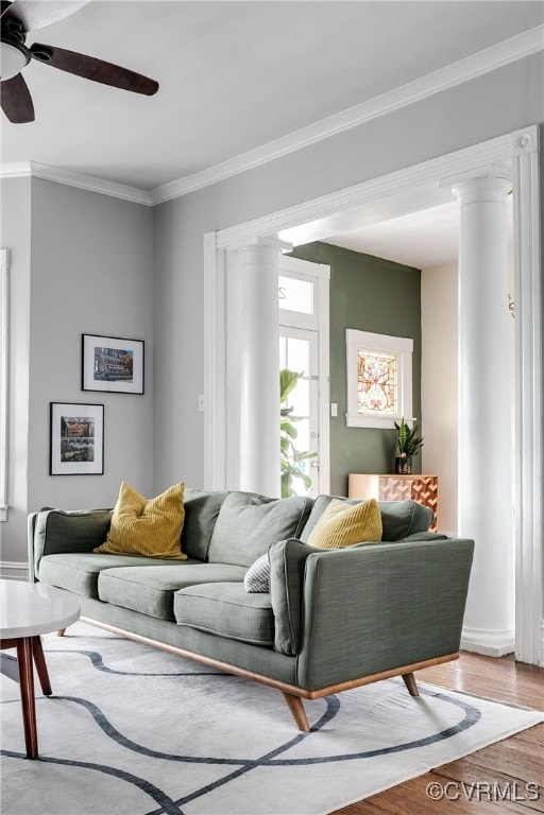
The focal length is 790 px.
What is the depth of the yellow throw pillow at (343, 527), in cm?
319.5
